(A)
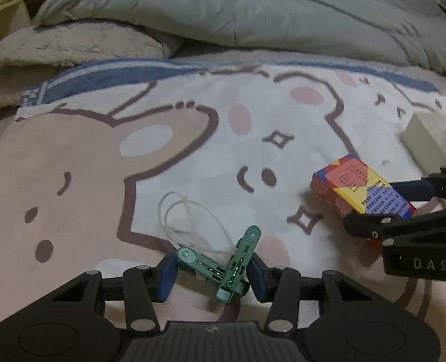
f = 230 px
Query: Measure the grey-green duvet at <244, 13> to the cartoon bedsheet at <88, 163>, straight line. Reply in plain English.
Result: 43 cm
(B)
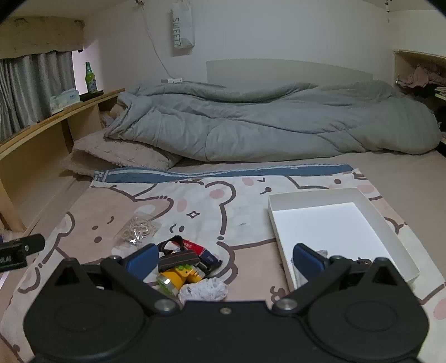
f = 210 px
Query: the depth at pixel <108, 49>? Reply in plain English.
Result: It's about 98 cm away.
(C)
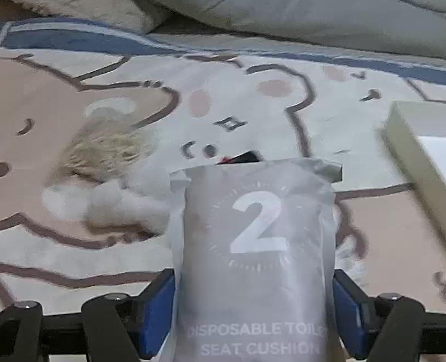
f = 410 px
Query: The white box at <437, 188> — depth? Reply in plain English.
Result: The camera is 38 cm from the white box at <437, 188>.
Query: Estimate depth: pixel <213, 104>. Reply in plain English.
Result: Somewhere near 52 cm.
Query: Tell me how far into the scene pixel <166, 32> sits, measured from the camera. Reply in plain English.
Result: That's 76 cm.
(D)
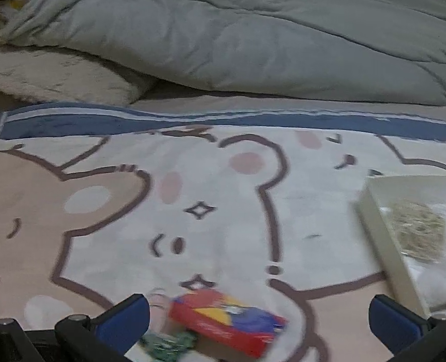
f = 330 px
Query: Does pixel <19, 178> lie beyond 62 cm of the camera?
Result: Nope.
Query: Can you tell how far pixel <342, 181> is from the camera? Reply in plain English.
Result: Maybe 43 cm.
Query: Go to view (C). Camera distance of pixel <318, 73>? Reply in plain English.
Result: It's roughly 58 cm from the lens.
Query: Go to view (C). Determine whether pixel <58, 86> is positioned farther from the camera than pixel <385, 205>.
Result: Yep.
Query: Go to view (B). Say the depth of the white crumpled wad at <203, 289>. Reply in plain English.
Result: It's about 32 cm away.
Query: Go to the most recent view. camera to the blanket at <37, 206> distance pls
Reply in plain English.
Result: Close to 40 cm.
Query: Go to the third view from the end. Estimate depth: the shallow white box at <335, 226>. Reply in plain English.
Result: About 47 cm from the camera.
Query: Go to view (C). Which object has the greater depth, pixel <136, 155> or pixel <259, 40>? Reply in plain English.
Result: Pixel <259, 40> is the more distant one.
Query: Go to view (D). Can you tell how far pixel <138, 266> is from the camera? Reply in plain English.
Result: 35 cm.
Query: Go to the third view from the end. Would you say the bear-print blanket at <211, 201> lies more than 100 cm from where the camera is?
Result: Nope.
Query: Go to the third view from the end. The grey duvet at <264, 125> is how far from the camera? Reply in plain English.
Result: Close to 82 cm.
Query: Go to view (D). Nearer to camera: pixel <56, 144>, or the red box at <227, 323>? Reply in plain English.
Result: The red box at <227, 323>, I think.
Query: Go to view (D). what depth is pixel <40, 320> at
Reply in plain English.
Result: Estimated at 29 cm.
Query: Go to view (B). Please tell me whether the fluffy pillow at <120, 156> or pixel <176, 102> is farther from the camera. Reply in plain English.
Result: Pixel <176, 102> sits farther back.
